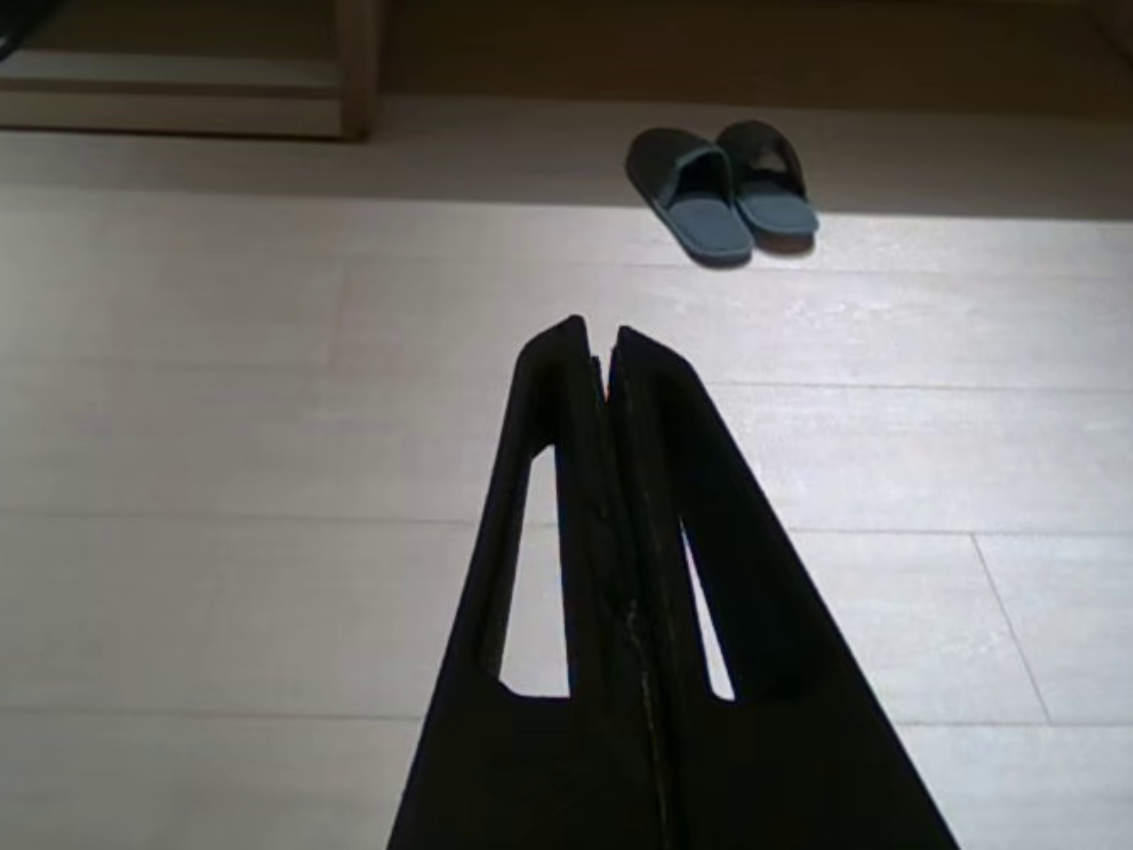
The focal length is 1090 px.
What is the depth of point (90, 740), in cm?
79.6
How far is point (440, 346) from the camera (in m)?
1.14
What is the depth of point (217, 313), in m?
1.17
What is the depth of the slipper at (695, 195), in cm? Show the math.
Real size: about 10.6 cm
Edge pixels: (664, 220), (730, 168)
Size in the image = sqrt((730 - 664)^2 + (220 - 168)^2) = 84 px
Distance from the camera = focal length * real size / size in the image = 1090 * 10.6 / 84 = 137.5 cm
